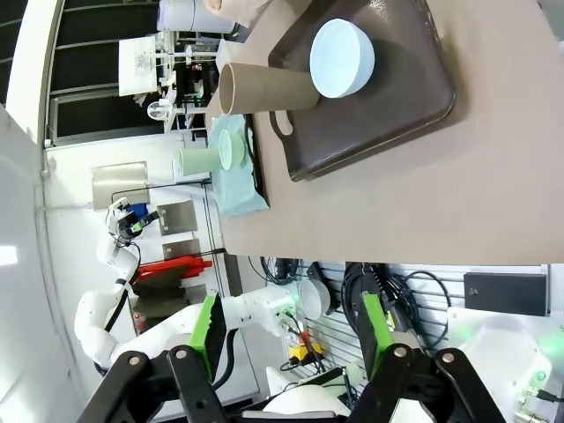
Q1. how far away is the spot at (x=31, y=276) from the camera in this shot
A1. 2640 millimeters.

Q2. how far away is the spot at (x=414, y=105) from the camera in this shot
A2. 362 millimeters.

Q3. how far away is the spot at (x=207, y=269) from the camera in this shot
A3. 4373 millimeters.

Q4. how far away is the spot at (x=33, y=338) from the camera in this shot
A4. 2314 millimeters.

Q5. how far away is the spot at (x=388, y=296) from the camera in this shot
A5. 620 millimeters.

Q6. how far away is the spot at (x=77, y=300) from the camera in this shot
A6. 3511 millimeters.

